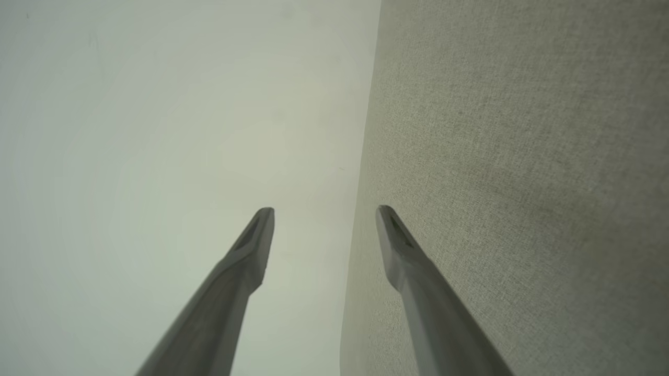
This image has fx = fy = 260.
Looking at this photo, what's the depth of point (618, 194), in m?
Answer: About 0.102 meters from the camera.
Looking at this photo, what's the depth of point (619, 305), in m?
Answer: About 0.101 meters from the camera.
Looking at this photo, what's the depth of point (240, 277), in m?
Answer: About 0.077 meters from the camera.
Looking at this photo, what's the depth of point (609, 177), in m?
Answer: About 0.104 meters from the camera.
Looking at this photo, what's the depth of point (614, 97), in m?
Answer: About 0.101 meters from the camera.
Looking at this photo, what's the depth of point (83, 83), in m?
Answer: About 0.426 meters from the camera.
